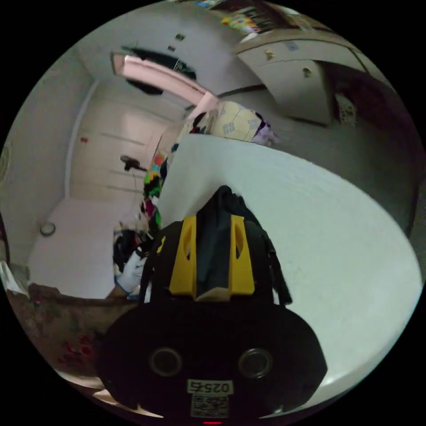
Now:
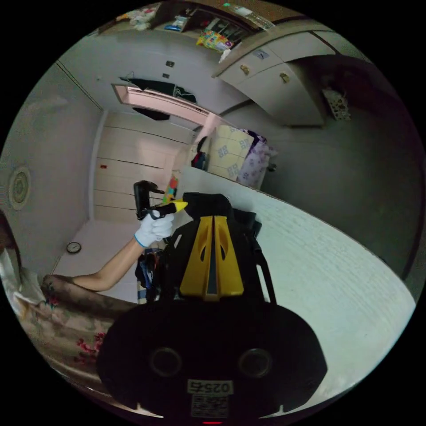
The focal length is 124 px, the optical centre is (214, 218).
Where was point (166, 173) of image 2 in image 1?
[149, 150]
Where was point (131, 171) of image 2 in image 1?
[112, 147]
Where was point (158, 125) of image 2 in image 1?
[148, 100]
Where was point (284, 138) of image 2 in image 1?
[285, 128]
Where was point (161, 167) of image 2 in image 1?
[146, 144]
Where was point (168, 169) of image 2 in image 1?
[152, 146]
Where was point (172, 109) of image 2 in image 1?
[168, 85]
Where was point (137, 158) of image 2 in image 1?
[121, 133]
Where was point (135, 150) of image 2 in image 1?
[121, 124]
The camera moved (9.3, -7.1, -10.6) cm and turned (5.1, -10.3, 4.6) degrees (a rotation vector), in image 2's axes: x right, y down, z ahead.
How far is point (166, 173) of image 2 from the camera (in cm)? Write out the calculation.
Match in image 1: (149, 150)
Lens distortion: too large to triangulate
Depth by eye ≈ 302.4 cm
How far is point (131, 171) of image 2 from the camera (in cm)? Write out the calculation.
Match in image 1: (112, 147)
Lens distortion: too large to triangulate
Depth by eye ≈ 262.6 cm
